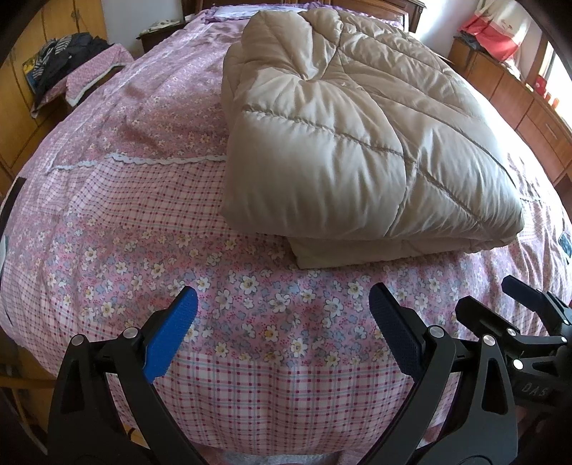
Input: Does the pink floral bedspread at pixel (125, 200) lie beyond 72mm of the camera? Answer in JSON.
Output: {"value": true}
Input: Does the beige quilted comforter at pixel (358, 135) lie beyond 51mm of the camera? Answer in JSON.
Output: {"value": true}
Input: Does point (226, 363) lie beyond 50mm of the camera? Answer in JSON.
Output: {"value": true}
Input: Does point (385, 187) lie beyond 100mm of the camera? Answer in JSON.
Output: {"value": false}
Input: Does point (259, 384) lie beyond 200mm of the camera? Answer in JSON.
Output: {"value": false}
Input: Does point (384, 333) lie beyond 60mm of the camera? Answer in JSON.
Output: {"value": true}
